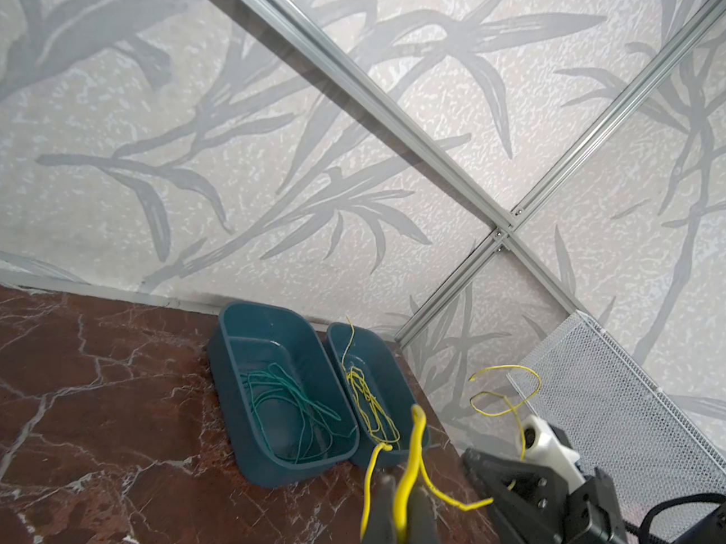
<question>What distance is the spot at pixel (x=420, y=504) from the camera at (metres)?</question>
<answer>Roughly 0.083 m.</answer>
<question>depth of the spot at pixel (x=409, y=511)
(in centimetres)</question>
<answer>Estimated at 8.1 cm.</answer>
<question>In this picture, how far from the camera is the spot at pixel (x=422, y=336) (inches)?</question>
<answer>Close to 38.6 in.</answer>
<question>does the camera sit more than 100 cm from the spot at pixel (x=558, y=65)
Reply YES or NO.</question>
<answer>NO.</answer>
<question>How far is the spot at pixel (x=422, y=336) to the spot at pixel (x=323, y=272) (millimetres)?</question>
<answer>377 mm or so.</answer>
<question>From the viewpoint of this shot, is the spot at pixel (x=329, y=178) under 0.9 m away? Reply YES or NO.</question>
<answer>YES.</answer>
